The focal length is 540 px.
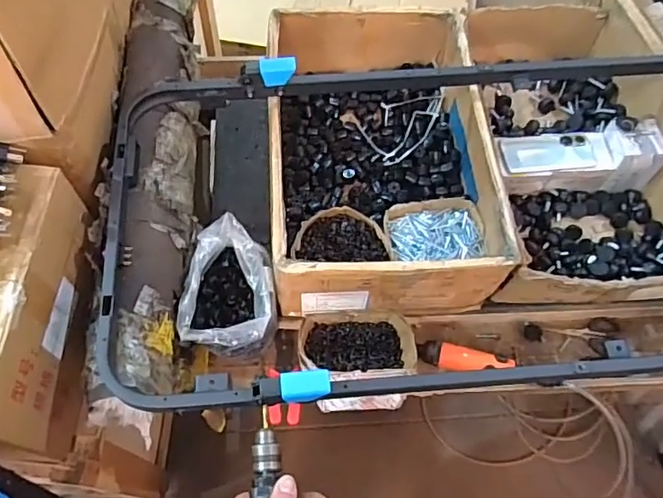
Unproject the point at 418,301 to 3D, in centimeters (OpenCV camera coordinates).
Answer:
(13.3, 8.2, 84.4)

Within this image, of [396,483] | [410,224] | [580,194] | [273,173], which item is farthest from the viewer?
[396,483]

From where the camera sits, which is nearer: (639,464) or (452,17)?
(452,17)

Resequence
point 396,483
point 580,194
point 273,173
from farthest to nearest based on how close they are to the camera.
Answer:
point 396,483 → point 580,194 → point 273,173

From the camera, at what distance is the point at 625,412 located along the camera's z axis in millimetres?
1501

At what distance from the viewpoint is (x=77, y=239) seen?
0.745 meters

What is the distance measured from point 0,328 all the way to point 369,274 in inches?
17.83

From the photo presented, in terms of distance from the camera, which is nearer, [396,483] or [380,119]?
[380,119]

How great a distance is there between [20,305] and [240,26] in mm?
1734

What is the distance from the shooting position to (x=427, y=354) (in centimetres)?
87.9

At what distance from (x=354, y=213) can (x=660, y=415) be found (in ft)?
3.803

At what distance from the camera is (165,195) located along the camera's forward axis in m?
0.764

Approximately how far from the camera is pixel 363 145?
1.024 metres

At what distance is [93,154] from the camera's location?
2.592 feet

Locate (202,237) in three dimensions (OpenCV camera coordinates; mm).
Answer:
(-191, -18, 782)

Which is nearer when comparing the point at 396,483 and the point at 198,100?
the point at 198,100

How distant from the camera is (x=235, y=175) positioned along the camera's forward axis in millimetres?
1012

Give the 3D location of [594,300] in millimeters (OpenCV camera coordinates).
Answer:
(411, 80, 871)

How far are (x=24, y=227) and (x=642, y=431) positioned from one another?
155.3 cm

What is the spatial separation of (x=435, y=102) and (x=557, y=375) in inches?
22.47

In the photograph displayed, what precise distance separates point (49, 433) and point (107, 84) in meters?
0.521

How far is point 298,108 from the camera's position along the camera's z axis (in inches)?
40.30

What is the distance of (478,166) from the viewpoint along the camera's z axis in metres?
0.883
